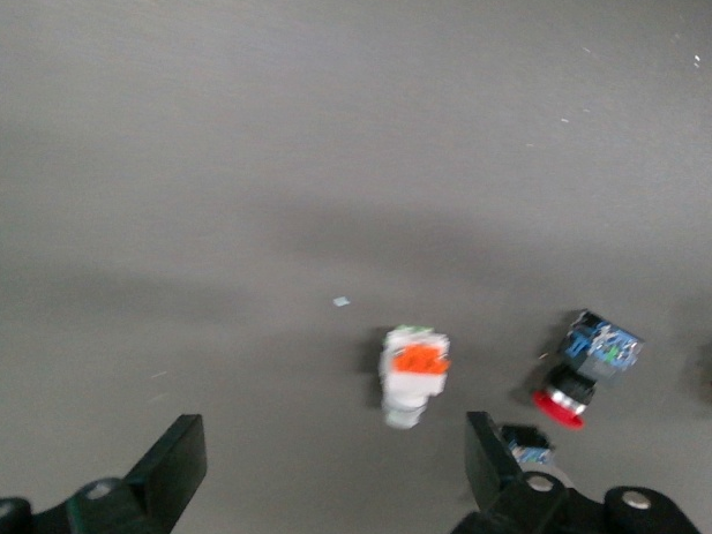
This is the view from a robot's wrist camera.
* **camera-to-white button near (413, 376) distance (centimeters):** 28.5
* **the surface at (245, 445) camera depth (centimeters):** 32.8
* **range the surface at (684, 362) to the white button near (413, 376) (centimeters):** 22.2
* **closer one (the surface at (53, 286), the surface at (684, 362)):** surface at (53, 286)
* **the surface at (673, 58) or the surface at (672, 295) nearer camera:** surface at (673, 58)
